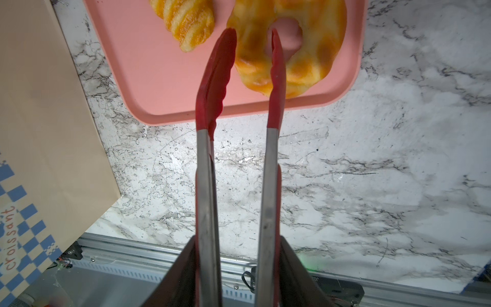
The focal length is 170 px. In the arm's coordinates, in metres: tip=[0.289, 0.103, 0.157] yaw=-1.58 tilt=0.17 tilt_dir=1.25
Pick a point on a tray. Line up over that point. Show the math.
Tray: at (159, 79)
Where the gripper would land: (236, 245)
Gap right in the image ≈ -0.119 m
Gap up in the image ≈ 0.070 m
Image right, in the arm's axes = (cos(yaw), sin(yaw)) = (cos(-1.58), sin(-1.58)) = (-0.009, -1.000)
Image up, in the arm's axes = (-sin(yaw), cos(yaw)) = (1.000, -0.009)
Move = gap right × image right + gap up × image up = -0.119 × (-0.009, -1.000) + 0.070 × (1.000, -0.009) = (0.071, 0.118) m
New position = tip + move = (0.289, 0.103) + (0.071, 0.118) = (0.360, 0.221) m
Length of the move = √(0.071² + 0.118²) = 0.138 m
Lined up before the move (within 0.02 m)? 0.138 ≥ 0.02, so no
